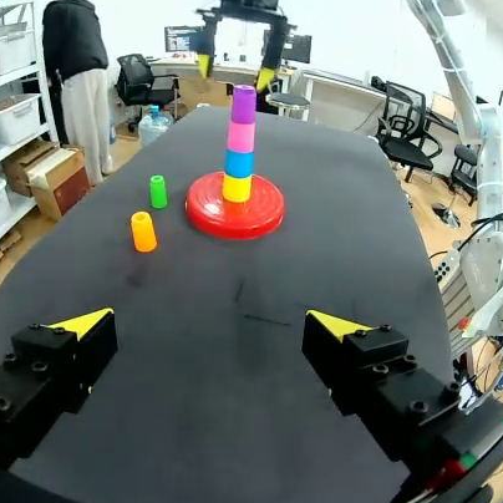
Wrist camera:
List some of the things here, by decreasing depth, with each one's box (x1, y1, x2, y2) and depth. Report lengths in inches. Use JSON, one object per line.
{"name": "computer monitor", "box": [164, 26, 202, 52], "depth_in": 90.0}
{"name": "black office chair", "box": [116, 54, 178, 131], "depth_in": 88.0}
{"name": "black office chair", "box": [376, 82, 443, 182], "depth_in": 75.1}
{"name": "cardboard box", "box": [29, 148, 90, 220], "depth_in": 52.8}
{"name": "cardboard box", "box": [2, 139, 59, 197], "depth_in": 51.8}
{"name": "red round base", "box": [186, 172, 285, 239], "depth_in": 16.9}
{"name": "orange plastic cup", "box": [131, 212, 157, 253], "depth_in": 14.5}

